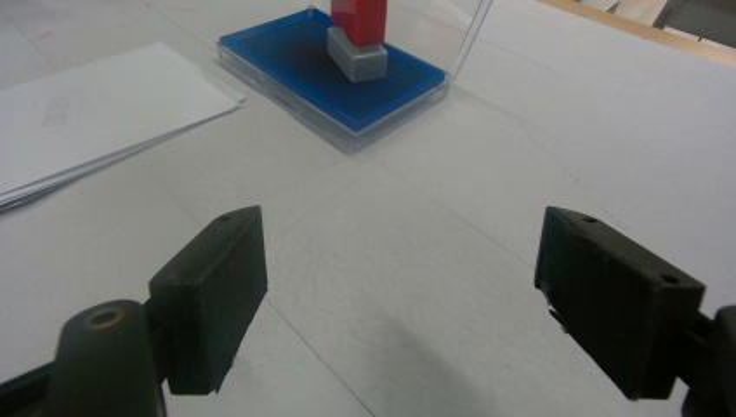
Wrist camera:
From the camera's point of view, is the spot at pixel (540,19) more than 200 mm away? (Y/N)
Y
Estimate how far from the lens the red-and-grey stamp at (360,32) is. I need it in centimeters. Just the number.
21.3
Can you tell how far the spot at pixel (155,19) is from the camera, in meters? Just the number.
0.305
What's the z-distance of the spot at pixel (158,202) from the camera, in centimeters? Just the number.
17.9
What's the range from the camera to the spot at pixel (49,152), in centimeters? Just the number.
19.3
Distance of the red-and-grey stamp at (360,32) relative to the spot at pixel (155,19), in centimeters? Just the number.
19.9
